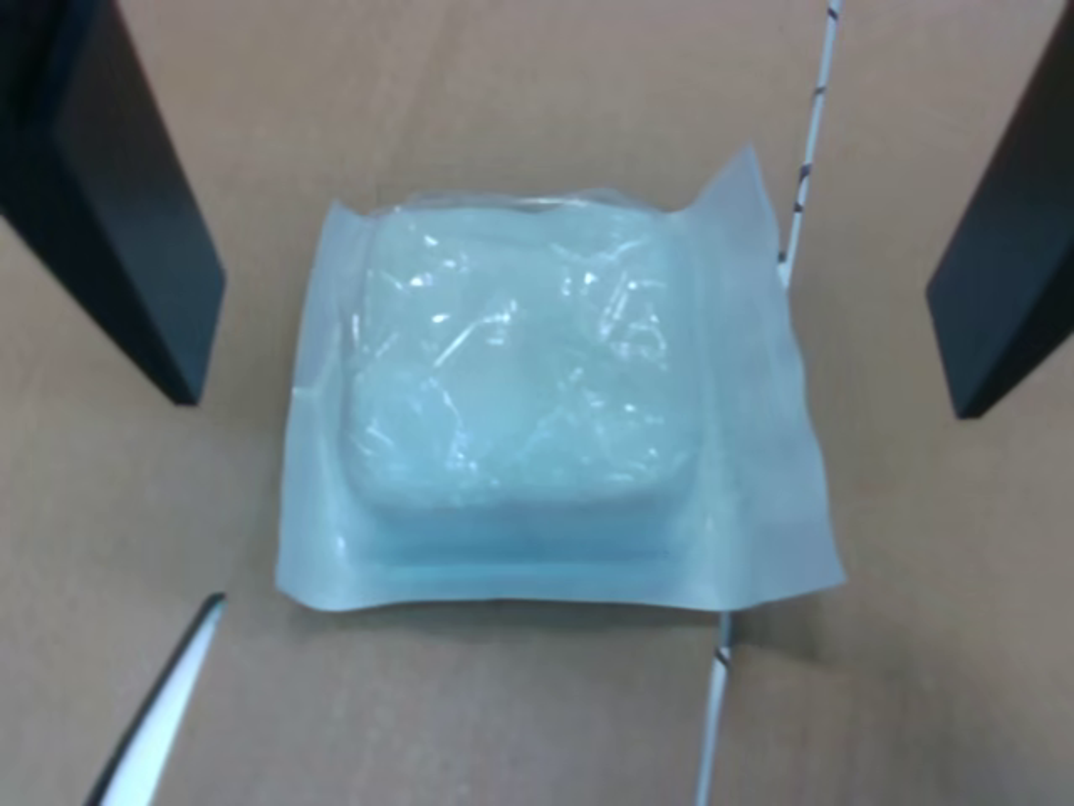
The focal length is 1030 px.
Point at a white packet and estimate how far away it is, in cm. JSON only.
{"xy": [549, 390], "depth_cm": 14.9}
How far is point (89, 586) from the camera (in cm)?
16.3
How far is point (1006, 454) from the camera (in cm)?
16.3
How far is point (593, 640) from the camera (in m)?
0.153
